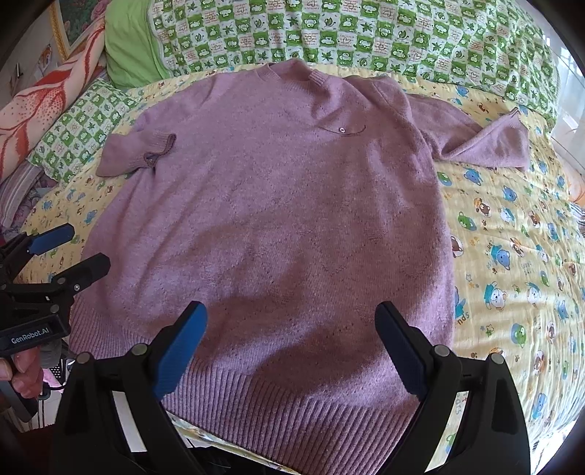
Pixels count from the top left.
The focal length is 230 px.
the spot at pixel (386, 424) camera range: 10.4 centimetres
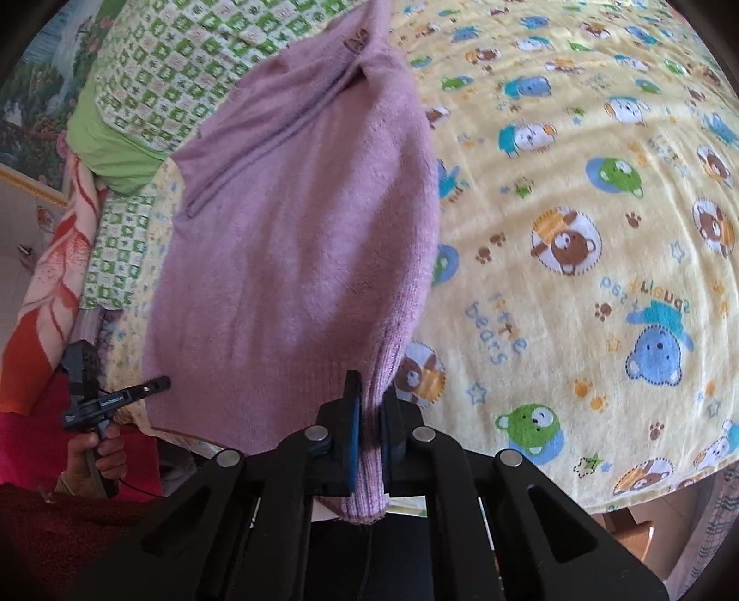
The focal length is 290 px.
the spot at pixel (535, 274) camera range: 9.9 centimetres
